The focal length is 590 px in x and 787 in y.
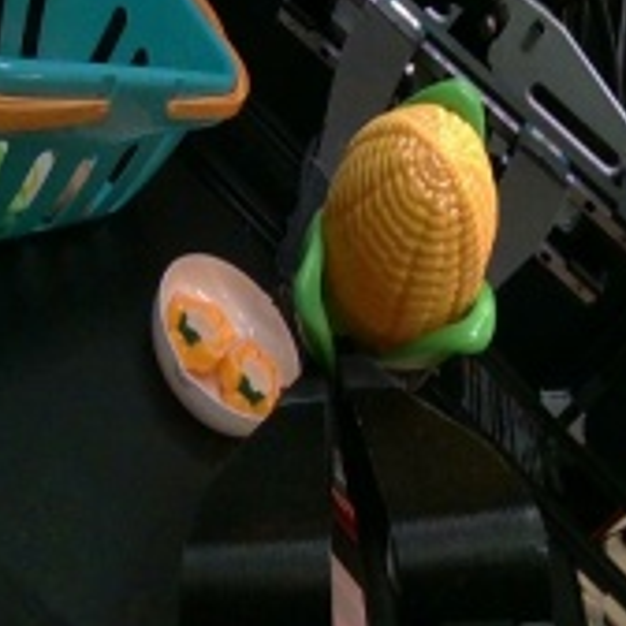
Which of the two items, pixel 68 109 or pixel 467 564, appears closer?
pixel 467 564

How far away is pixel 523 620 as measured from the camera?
72 mm

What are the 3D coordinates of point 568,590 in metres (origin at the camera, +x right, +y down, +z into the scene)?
(0.031, 0.025, 0.072)

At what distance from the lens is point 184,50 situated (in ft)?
1.391

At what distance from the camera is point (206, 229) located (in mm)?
520

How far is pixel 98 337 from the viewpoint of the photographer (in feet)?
1.243

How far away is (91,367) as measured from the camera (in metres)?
0.363

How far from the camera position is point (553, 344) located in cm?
73.1

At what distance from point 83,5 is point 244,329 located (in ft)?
0.735

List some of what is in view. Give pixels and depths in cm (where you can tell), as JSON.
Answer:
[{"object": "corn husk", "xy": [404, 329]}, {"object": "small orange dish", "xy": [221, 337], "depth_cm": 44.1}]

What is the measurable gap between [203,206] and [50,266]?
173 millimetres

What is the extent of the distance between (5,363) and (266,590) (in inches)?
12.03

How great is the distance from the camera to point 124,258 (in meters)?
0.433

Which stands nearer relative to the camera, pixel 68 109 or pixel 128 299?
pixel 68 109

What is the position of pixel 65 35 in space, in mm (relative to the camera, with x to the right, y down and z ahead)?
(-191, -161, 445)

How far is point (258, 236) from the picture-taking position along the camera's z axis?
56.5 centimetres

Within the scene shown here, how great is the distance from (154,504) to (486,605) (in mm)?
298

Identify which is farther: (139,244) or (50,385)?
(139,244)
